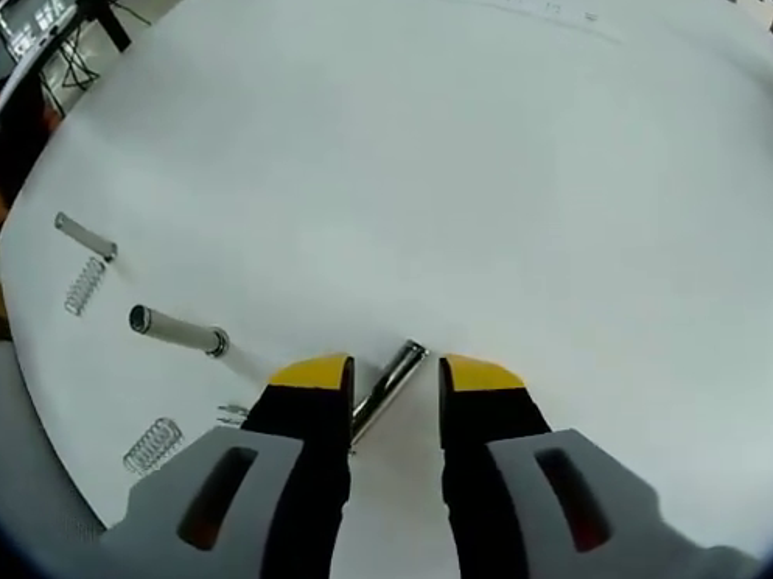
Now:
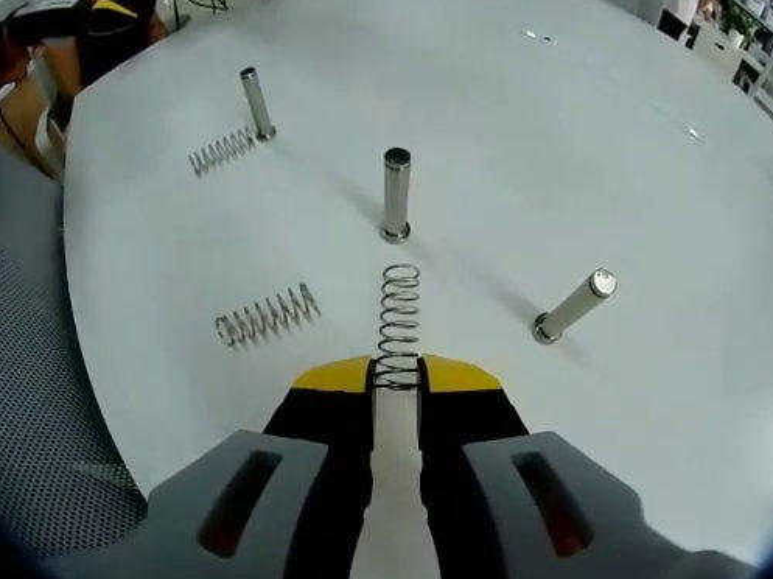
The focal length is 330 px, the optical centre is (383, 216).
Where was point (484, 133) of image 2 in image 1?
[302, 167]
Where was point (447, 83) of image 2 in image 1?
[264, 108]
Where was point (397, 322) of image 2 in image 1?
hidden
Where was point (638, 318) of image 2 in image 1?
[543, 373]
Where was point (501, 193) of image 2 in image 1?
[323, 256]
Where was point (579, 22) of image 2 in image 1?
out of view
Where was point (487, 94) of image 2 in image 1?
[310, 102]
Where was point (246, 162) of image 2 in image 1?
[107, 288]
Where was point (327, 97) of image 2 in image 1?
[153, 183]
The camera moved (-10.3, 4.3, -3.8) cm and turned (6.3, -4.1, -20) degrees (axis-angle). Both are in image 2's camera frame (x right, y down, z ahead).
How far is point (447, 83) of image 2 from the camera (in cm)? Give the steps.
In image 1: (264, 108)
Lens distortion: too large to triangulate
Estimated depth ≈ 28.1 cm
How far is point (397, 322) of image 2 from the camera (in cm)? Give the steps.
In image 1: hidden, so can't triangulate
Estimated depth ≈ 15.4 cm
